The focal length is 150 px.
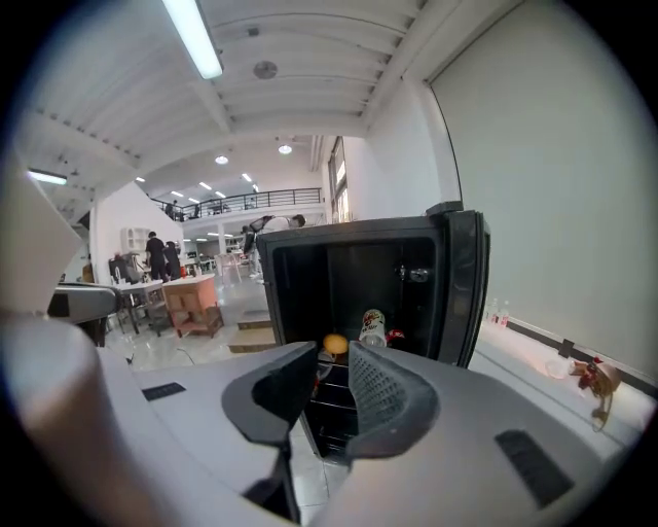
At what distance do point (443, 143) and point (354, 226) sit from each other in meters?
1.567

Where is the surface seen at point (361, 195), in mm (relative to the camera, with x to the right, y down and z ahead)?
(584, -1343, 2833)

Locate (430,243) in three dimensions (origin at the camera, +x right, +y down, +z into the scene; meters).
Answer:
(0.179, -0.038, 0.253)

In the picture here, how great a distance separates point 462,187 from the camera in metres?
1.035

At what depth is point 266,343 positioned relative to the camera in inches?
66.44

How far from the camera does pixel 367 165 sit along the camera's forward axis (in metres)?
2.368

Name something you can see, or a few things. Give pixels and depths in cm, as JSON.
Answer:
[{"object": "orange fruit", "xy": [334, 342], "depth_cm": 54.4}]

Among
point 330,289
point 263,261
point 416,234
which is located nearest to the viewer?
point 416,234

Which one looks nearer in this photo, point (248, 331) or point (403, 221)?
point (403, 221)

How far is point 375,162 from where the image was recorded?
2.066 metres

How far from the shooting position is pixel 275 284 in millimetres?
362

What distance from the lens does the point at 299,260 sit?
46.1cm

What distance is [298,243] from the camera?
1.063 feet

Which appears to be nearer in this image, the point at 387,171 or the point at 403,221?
the point at 403,221

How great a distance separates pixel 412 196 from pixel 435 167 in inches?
15.29

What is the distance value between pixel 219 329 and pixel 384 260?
8.529ft

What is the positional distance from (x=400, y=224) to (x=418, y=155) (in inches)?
59.67

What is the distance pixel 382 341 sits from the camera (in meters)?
0.440
